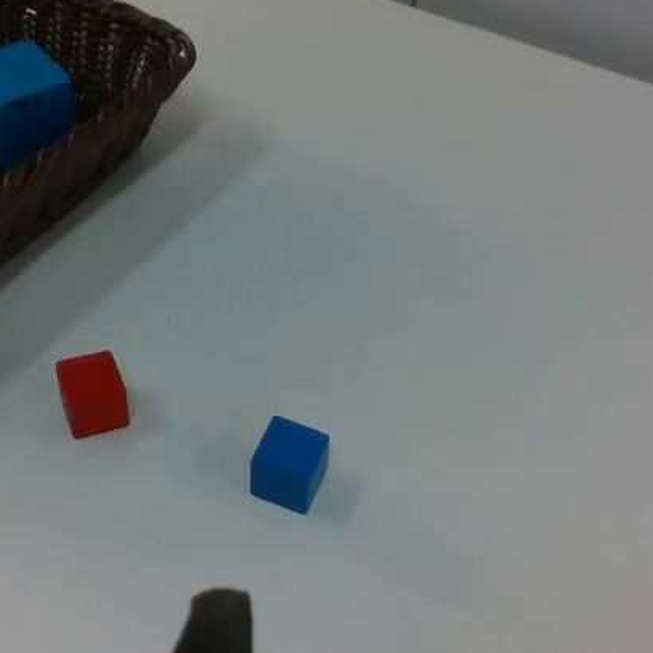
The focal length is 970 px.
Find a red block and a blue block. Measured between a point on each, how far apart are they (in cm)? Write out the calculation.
Red block: at (93, 389), depth: about 46.3 cm
Blue block: at (18, 93), depth: about 56.1 cm
Difference across the image: about 17.8 cm
Depth difference = 56.1 - 46.3 = 9.8 cm
Distance = sqrt(difference across the image^2 + depth difference^2) = sqrt(17.8^2 + 9.8^2) = 20.3 cm
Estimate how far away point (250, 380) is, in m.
0.51
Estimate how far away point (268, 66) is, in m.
0.70
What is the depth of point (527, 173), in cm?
62.1
